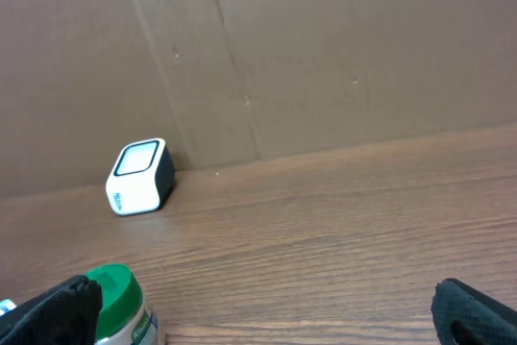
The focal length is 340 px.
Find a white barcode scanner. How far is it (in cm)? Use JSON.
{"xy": [141, 180], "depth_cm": 55.0}
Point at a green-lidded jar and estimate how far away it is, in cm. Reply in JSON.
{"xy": [128, 335], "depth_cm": 26.4}
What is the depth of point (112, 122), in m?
0.684
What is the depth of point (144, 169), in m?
0.564
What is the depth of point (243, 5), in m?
0.539
